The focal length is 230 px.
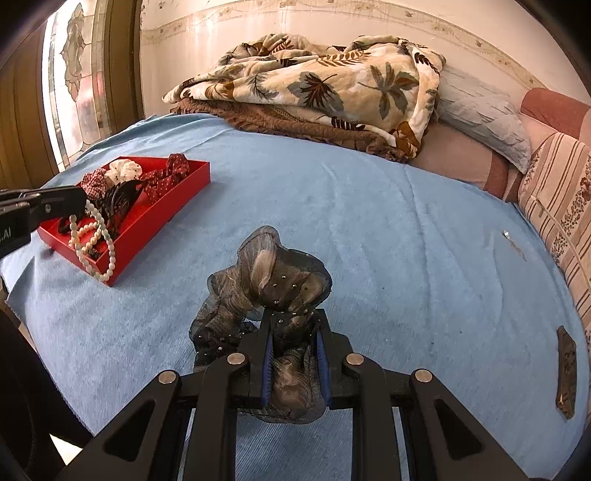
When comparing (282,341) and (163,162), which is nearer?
(282,341)

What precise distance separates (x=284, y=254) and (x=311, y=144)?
0.48m

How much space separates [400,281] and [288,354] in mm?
172

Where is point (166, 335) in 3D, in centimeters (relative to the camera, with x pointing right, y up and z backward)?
(-10.2, -6.5, -15.7)

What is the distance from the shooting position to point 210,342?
0.377 ft

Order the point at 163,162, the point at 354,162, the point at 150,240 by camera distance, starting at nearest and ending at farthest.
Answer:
the point at 150,240 < the point at 163,162 < the point at 354,162

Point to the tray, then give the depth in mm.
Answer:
[155,222], 236 mm

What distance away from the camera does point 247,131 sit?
56.7 centimetres

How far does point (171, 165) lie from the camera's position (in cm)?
29.9

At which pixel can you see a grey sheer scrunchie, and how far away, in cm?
(273,281), 11.7 cm

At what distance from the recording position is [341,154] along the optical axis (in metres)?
0.48

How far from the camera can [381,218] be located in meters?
0.31

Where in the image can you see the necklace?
[98, 240]

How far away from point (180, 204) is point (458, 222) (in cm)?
45.7

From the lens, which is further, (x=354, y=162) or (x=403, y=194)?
(x=354, y=162)

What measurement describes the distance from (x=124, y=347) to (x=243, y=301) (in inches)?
5.03

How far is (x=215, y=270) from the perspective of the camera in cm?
21.4

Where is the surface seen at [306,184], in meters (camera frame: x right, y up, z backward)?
(0.023, 0.116, -0.356)

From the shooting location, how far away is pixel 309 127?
52.3cm

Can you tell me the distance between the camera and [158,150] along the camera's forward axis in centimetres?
44.8
